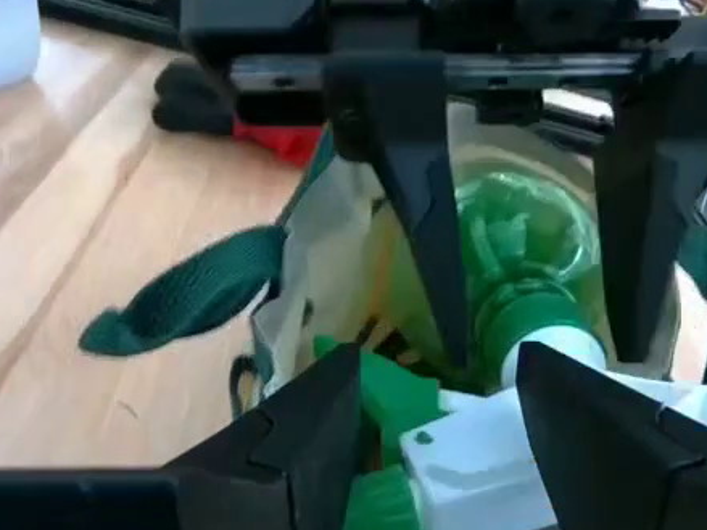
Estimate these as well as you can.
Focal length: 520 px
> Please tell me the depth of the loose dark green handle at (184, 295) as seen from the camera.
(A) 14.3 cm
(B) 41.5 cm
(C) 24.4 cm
(A) 14.3 cm
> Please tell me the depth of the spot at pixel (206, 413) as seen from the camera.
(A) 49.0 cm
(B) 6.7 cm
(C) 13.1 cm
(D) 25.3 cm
(D) 25.3 cm
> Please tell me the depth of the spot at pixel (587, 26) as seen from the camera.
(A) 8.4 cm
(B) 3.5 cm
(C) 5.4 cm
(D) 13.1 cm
(D) 13.1 cm
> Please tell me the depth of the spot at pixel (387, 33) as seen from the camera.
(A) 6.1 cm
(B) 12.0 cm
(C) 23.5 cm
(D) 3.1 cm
(B) 12.0 cm
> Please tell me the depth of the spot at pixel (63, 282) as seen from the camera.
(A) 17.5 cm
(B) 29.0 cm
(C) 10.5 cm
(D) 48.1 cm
(B) 29.0 cm
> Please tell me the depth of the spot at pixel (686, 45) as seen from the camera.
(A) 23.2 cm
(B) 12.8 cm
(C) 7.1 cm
(B) 12.8 cm
